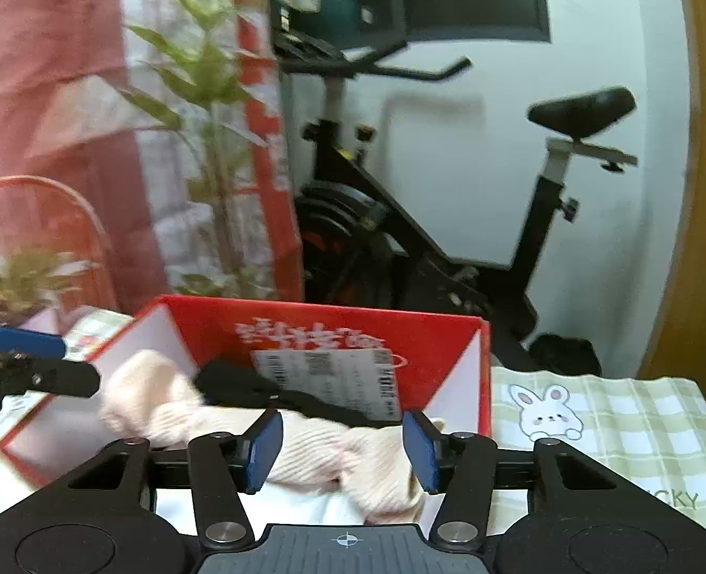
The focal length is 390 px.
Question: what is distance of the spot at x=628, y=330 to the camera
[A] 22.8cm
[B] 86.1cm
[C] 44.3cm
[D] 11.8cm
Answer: [B]

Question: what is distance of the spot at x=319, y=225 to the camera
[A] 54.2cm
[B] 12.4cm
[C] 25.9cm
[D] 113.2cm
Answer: [D]

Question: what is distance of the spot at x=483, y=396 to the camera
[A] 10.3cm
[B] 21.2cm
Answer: [B]

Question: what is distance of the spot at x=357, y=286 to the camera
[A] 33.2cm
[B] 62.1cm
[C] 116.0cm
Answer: [C]

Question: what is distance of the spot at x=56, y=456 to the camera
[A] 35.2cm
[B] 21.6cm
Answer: [B]

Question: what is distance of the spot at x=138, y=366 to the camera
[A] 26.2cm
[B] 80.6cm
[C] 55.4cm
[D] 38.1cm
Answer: [A]

